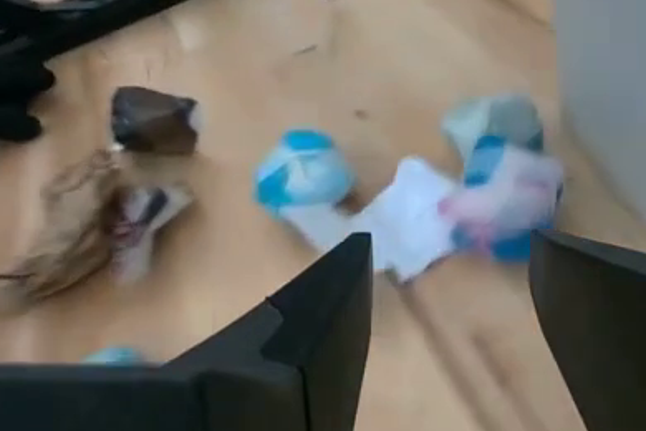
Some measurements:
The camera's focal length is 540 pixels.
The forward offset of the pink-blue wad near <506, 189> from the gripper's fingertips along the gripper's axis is 11.1 cm.
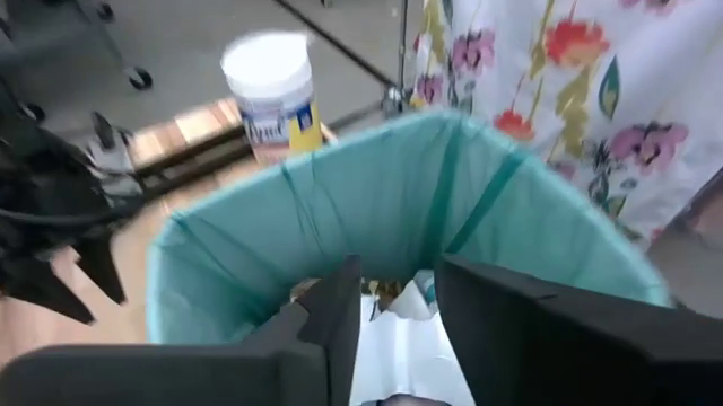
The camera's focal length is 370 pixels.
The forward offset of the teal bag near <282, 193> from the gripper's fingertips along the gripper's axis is 12.6 cm.
